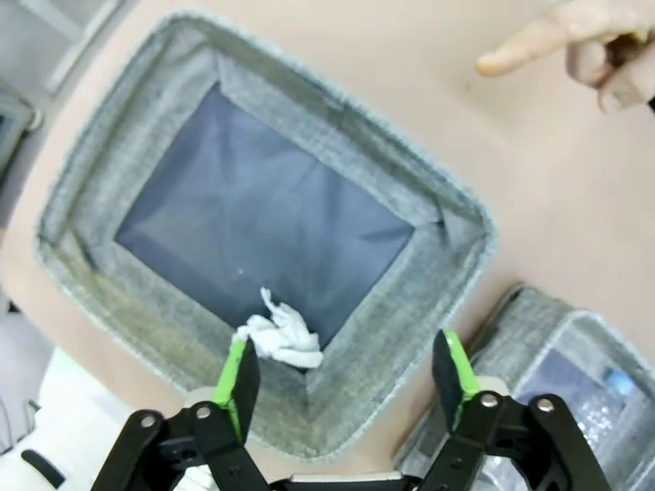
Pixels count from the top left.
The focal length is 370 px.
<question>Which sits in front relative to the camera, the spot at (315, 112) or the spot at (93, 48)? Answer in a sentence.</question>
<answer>Depth-wise, of the spot at (315, 112) and the spot at (93, 48), the nearer is the spot at (315, 112).</answer>
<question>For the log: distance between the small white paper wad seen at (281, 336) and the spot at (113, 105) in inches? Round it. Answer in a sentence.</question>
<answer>The segment joining the small white paper wad seen at (281, 336) and the spot at (113, 105) has a length of 9 inches.</answer>
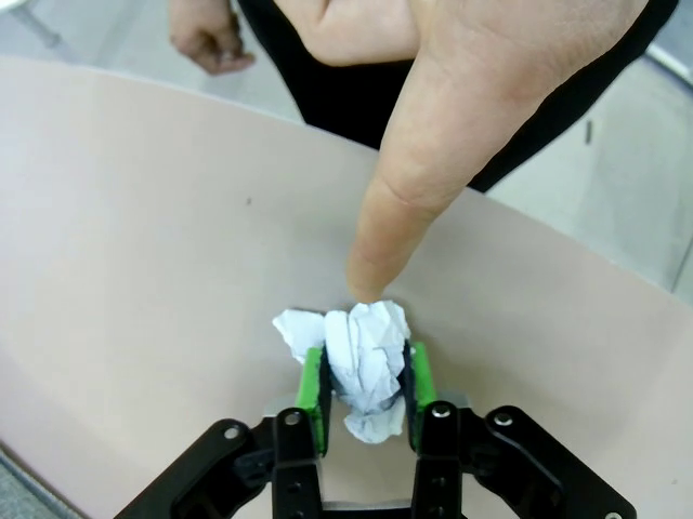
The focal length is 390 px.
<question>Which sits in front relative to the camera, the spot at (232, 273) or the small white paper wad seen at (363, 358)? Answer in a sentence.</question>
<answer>Depth-wise, of the spot at (232, 273) and the small white paper wad seen at (363, 358), the nearer is the small white paper wad seen at (363, 358).</answer>
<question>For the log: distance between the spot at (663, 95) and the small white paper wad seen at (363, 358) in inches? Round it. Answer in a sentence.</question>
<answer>The segment joining the spot at (663, 95) and the small white paper wad seen at (363, 358) has a length of 63 inches.</answer>
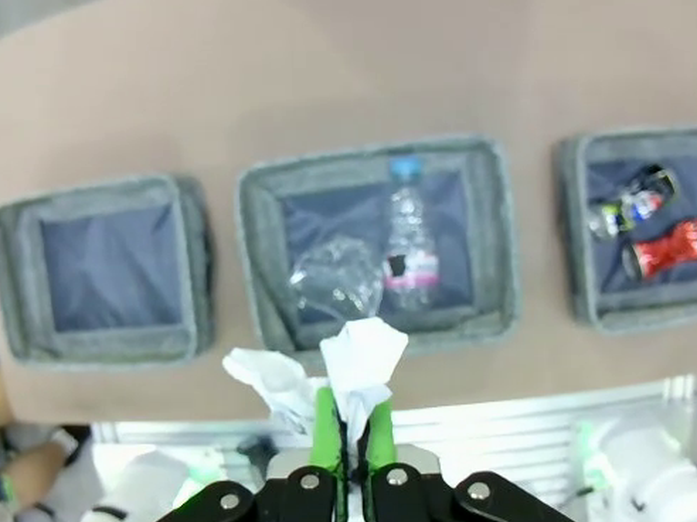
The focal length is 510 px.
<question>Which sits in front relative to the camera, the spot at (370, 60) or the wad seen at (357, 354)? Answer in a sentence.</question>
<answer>Depth-wise, of the spot at (370, 60) and the wad seen at (357, 354), the nearer is the wad seen at (357, 354).</answer>
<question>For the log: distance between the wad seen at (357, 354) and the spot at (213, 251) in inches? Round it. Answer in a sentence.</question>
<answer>The segment joining the wad seen at (357, 354) and the spot at (213, 251) has a length of 20 inches.</answer>
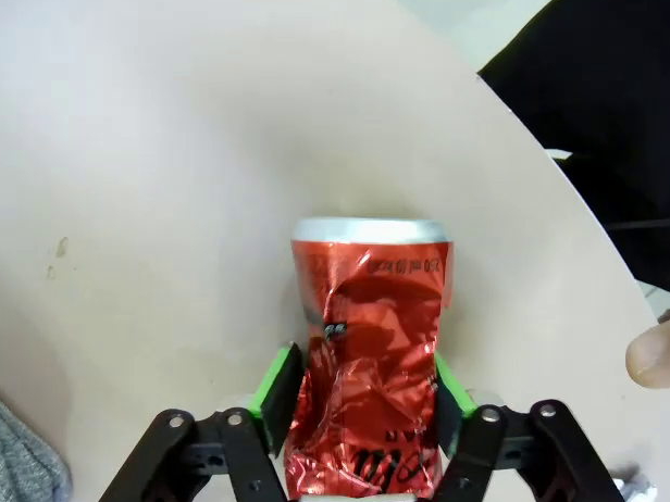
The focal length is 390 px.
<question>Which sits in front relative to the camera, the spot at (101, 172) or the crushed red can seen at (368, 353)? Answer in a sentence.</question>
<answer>Depth-wise, of the spot at (101, 172) and the crushed red can seen at (368, 353), the nearer is the crushed red can seen at (368, 353).</answer>
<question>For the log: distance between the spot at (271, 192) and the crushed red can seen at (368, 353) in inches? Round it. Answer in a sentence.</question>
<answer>The segment joining the spot at (271, 192) and the crushed red can seen at (368, 353) has a length of 3 inches.</answer>
